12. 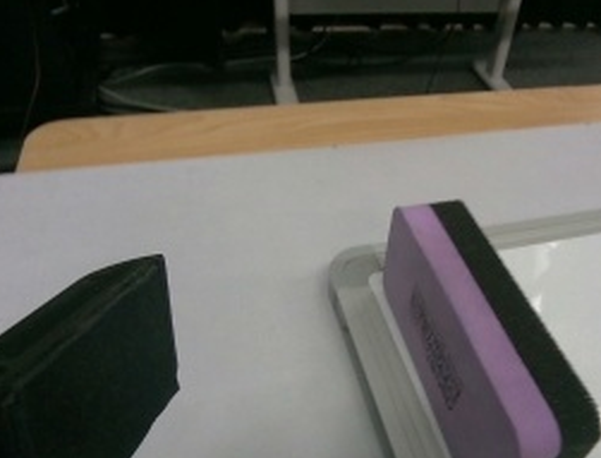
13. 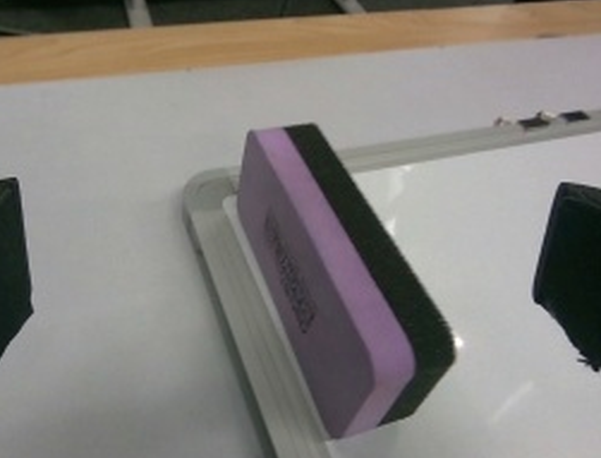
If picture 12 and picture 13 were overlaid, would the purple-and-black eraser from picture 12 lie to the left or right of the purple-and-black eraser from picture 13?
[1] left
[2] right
2
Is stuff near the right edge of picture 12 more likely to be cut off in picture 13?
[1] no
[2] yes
1
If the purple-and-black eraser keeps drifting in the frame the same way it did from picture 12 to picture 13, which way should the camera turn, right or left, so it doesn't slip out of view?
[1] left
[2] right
1
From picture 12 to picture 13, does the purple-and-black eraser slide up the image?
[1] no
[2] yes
2
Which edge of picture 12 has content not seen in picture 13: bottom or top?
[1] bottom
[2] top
2
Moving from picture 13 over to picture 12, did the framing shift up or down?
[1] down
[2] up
2
